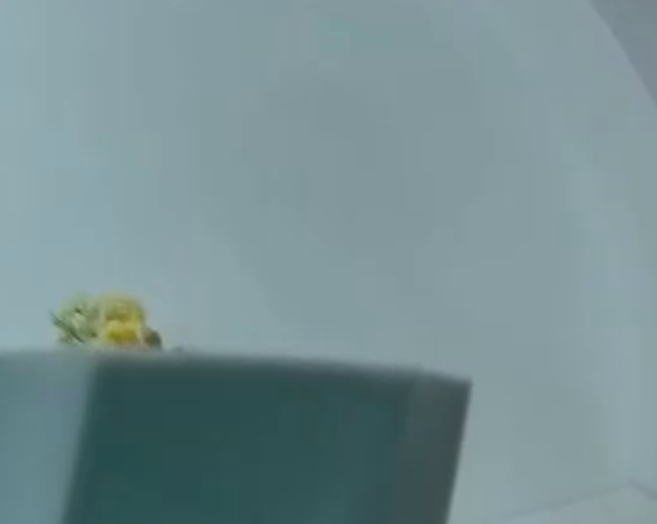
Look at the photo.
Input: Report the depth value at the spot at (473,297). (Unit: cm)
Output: about 44.0 centimeters
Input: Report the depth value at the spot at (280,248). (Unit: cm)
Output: about 44.7 centimeters
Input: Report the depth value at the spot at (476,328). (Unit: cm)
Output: about 43.3 centimeters
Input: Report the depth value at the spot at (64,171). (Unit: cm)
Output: about 47.1 centimeters
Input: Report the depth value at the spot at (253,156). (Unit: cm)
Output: about 47.2 centimeters
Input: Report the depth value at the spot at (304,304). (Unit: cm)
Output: about 43.4 centimeters
